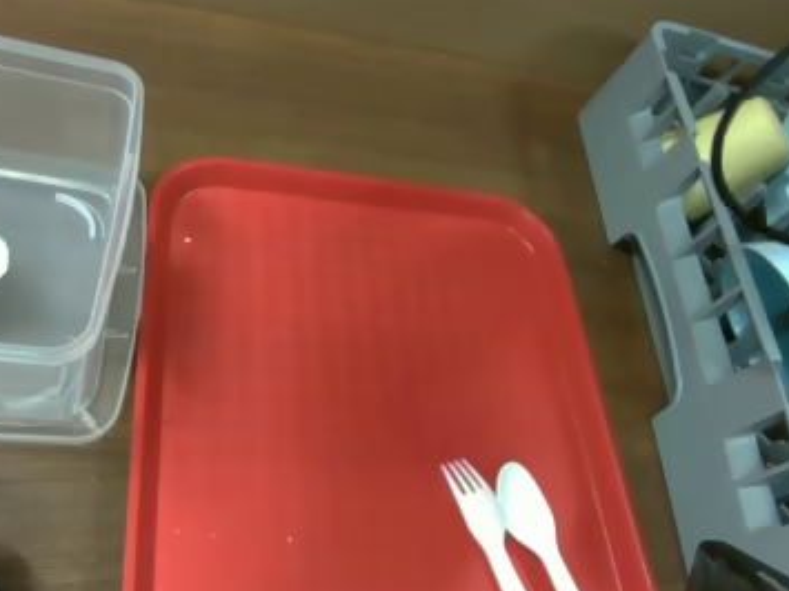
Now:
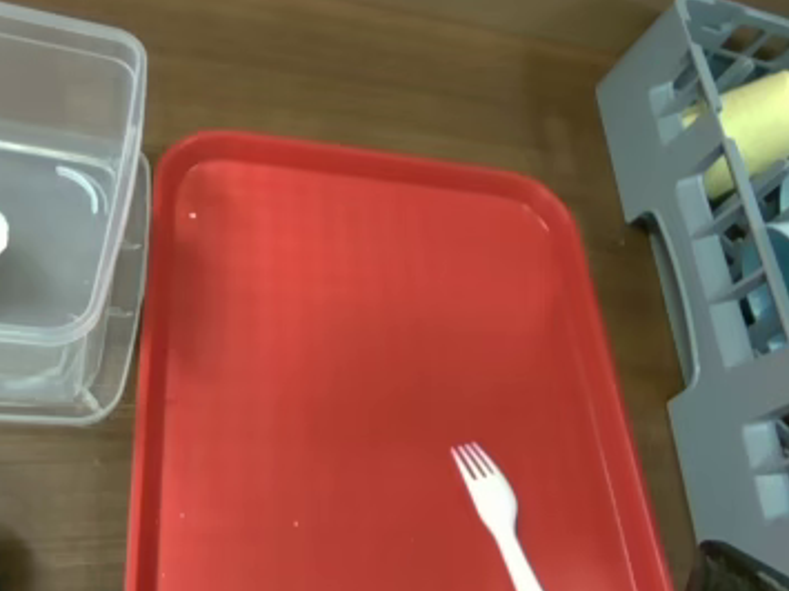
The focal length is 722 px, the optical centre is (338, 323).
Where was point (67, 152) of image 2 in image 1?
[65, 179]
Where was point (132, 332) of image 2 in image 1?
[128, 353]
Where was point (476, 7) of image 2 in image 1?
[461, 38]
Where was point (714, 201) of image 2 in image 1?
[693, 222]
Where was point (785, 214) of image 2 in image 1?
[761, 234]
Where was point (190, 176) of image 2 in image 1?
[185, 202]
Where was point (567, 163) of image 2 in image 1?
[552, 187]
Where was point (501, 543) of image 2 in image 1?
[491, 557]
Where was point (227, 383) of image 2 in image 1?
[222, 402]
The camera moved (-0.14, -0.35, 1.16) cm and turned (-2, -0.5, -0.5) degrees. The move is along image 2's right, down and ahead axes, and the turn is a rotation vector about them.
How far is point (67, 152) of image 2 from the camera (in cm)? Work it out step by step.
In image 1: (65, 179)
Lens distortion: small
With the camera's turn undone = (65, 179) rotated by (2, 0.5, 0.5) degrees = (71, 151)
Shift in x = 71 - 67 = 4 px, too small to triangulate
Depth ~ 44.9 cm
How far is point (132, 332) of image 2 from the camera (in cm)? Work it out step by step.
In image 1: (128, 353)
Lens distortion: small
With the camera's turn undone = (128, 353) rotated by (2, 0.5, 0.5) degrees = (135, 326)
Shift in y = 326 - 332 = -6 px, too small to triangulate
Depth ~ 40.3 cm
